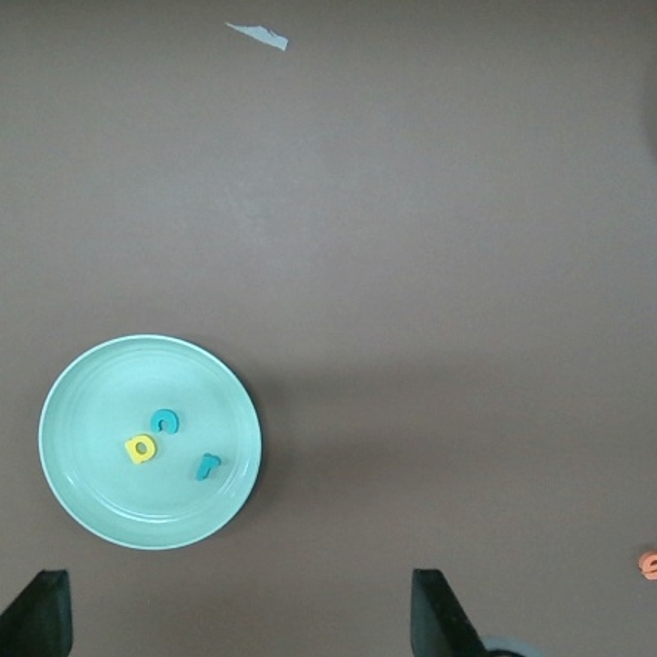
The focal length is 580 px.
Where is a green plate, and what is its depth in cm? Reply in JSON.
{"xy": [170, 499], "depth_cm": 54.0}
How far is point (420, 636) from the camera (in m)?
0.142
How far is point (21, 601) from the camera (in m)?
0.130
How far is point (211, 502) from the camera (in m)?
0.536
